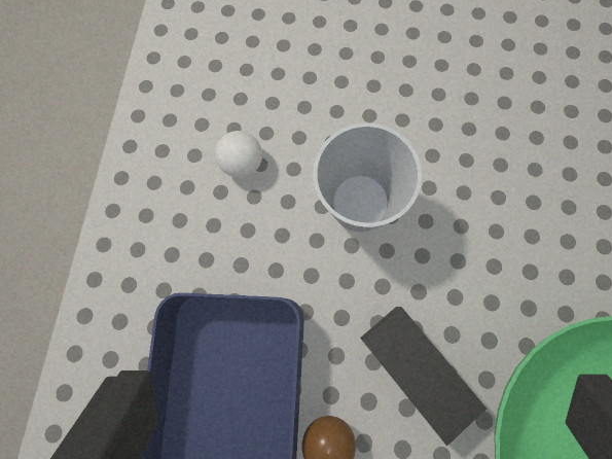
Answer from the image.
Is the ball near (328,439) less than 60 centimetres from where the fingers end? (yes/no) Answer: Yes.
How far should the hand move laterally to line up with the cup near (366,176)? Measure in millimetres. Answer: Right: 31 millimetres.
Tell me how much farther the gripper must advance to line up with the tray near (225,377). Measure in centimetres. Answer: 21.8 centimetres.
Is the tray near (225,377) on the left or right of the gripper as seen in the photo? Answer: Left.
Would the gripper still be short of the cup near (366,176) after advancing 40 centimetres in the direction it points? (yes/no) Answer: No.
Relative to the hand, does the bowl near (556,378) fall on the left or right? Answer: Right.
